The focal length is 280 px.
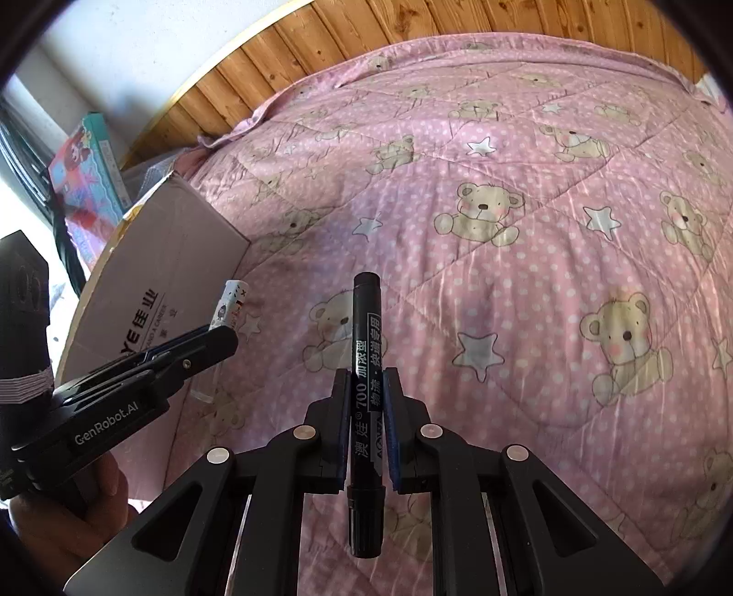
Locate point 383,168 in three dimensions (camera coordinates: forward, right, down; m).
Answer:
(0.249, 0.020, -0.131)

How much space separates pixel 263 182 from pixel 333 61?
31.1 centimetres

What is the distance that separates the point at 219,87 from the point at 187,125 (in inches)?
7.56

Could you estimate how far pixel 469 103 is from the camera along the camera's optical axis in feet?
0.83

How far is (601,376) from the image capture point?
0.10 m

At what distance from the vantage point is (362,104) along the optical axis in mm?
354

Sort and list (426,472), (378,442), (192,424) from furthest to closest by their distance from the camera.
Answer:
(192,424)
(378,442)
(426,472)

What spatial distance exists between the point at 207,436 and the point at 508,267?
255mm

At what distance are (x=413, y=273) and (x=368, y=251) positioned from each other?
43mm

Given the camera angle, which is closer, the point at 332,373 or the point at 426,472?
the point at 426,472

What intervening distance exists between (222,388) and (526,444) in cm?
21.8

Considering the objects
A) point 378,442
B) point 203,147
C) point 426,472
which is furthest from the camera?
point 203,147

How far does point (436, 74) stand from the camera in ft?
1.06

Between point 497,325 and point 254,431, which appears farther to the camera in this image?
point 254,431

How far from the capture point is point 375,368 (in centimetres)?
12.0

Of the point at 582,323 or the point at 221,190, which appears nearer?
the point at 582,323

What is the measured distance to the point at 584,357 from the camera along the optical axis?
0.362 ft

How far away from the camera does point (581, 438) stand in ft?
0.31

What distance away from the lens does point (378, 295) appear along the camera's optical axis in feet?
0.46

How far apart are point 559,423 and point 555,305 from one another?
0.06 m

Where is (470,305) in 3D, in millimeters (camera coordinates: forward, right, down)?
(153, 61, 1)

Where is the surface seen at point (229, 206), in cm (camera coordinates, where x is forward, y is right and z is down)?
(37.2, -19.9, -14.6)

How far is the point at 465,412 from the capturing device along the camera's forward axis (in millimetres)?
128
